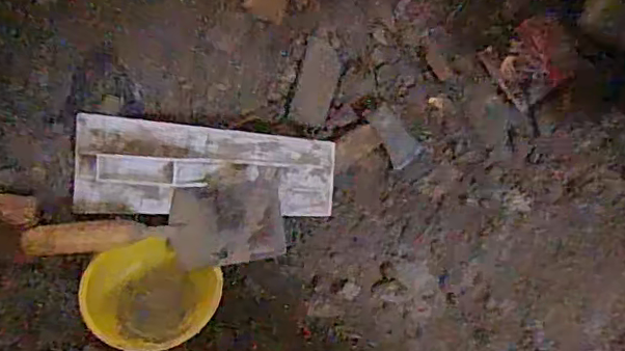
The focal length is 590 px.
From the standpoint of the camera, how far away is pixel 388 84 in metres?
0.726

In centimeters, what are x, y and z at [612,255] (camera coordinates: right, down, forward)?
(40.1, 10.8, 78.9)

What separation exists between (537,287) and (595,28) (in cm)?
34.1

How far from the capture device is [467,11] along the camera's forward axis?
0.736 m

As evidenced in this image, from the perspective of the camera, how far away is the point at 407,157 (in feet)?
2.430

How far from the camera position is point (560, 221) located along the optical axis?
2.535ft

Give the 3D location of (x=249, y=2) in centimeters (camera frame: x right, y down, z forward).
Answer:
(-7.5, -20.6, 70.2)

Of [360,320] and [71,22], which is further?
[360,320]

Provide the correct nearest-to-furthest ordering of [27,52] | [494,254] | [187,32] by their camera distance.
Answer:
[27,52], [187,32], [494,254]

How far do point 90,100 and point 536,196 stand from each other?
56.5 cm

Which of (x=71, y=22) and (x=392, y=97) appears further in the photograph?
(x=392, y=97)

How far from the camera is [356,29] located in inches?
28.14

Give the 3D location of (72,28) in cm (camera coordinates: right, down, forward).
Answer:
(-26.8, -16.4, 65.7)

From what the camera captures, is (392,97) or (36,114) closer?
(36,114)

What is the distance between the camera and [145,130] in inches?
26.79

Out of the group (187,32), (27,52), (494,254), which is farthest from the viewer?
(494,254)

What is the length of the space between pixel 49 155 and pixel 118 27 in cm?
16.7

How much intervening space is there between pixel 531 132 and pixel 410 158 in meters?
0.161

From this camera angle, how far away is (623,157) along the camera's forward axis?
76.3 centimetres

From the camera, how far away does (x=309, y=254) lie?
71.8cm

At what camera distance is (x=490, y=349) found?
767mm

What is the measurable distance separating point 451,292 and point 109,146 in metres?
0.462

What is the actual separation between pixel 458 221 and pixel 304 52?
291 millimetres
